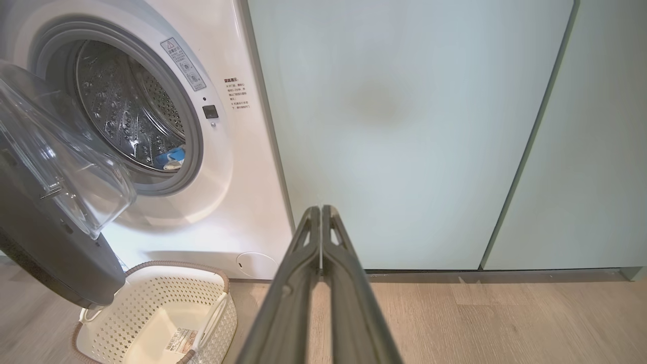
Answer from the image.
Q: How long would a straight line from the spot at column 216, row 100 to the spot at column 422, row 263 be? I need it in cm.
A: 53.2
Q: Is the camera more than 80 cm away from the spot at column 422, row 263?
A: No
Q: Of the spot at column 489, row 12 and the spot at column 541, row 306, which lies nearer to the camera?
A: spot at column 489, row 12
